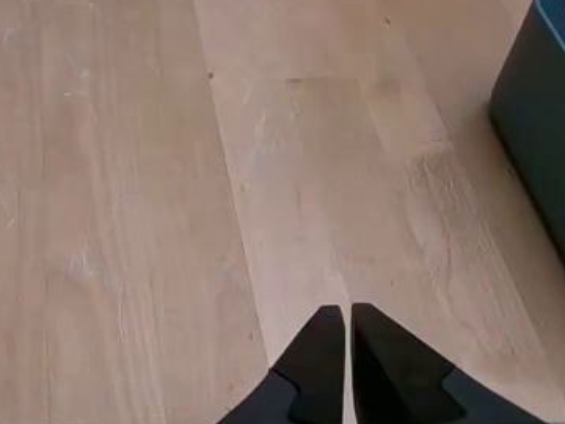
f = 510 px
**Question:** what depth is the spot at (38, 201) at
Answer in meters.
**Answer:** 0.253 m.

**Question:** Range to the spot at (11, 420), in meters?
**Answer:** 0.202 m.

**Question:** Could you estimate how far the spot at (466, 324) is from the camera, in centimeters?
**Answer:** 25.5 cm.

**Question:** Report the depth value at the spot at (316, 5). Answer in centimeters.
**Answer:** 36.2 cm.

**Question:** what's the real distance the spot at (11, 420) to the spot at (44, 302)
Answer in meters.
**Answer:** 0.051 m.

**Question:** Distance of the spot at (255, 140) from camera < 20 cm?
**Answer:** No.

